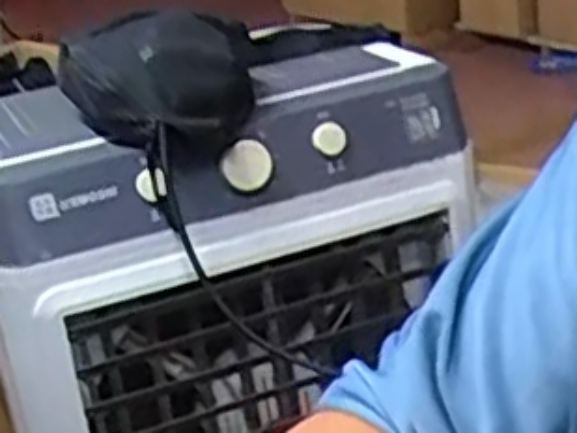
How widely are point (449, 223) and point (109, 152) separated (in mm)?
289

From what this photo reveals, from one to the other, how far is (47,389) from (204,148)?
0.218 meters

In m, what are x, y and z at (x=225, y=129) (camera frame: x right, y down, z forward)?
(-0.048, -0.065, 0.838)

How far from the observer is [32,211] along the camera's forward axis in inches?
31.79

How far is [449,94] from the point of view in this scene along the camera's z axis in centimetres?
92.3

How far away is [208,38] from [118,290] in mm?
208

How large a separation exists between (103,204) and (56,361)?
0.407ft

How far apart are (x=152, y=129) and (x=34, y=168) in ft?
0.318

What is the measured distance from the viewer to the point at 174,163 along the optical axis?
0.818 metres

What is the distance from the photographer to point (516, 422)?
336 millimetres

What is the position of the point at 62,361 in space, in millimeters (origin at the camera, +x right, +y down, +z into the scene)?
(-171, 109, 832)

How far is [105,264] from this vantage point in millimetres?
828

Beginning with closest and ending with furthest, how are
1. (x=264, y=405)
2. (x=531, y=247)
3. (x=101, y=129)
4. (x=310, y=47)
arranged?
1. (x=531, y=247)
2. (x=101, y=129)
3. (x=264, y=405)
4. (x=310, y=47)

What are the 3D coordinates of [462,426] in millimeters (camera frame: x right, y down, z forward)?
(54, 65, 348)

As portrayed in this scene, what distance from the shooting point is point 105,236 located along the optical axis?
2.709 ft

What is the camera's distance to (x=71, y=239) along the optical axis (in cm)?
81.7

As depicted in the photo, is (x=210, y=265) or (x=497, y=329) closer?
(x=497, y=329)

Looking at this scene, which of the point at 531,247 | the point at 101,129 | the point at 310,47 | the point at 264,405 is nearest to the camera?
the point at 531,247

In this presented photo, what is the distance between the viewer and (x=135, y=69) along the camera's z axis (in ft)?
2.693

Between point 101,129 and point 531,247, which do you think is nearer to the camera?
point 531,247

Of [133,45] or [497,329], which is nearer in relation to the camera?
[497,329]

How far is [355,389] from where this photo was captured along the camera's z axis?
0.397 m

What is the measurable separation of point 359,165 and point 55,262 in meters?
0.250
